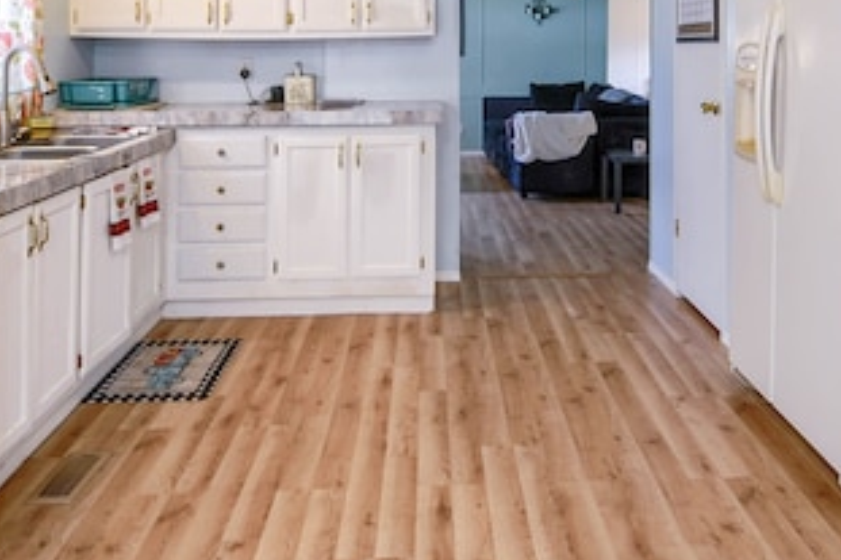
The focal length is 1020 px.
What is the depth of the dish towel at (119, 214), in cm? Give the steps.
Edge pixels: (120, 178), (120, 250)
Actual size ≈ 27.1 cm
Apparent size = 250 − 178 = 72 px
Depth = focal length × actual size / apparent size = 1020 × 27.1 / 72 = 383.9 cm
